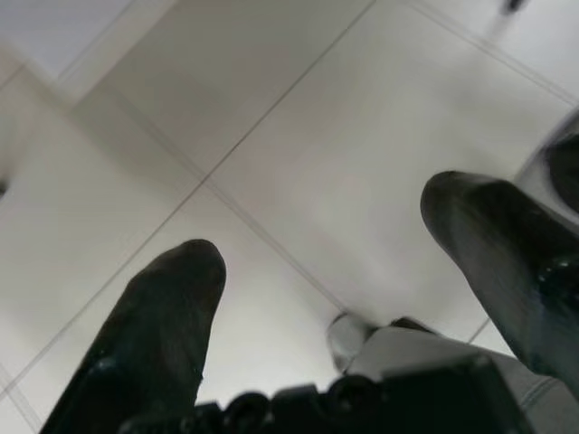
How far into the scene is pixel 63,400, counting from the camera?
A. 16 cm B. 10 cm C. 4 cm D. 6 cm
D.

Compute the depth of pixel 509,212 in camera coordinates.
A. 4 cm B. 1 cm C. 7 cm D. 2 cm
C.

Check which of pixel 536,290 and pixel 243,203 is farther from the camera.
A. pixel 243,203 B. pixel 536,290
A.

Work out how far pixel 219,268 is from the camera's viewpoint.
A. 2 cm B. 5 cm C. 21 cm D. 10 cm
D.

